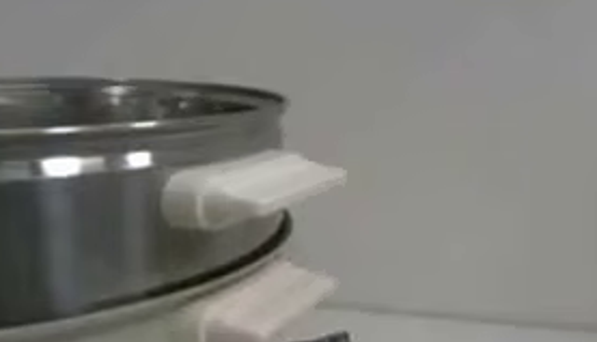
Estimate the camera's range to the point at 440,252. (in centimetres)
64.6 cm

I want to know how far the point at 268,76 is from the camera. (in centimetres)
67.5 cm

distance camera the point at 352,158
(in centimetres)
66.1 cm

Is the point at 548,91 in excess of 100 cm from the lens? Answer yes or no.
No

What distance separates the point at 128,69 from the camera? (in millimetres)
725 mm

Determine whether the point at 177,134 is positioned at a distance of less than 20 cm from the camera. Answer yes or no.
No

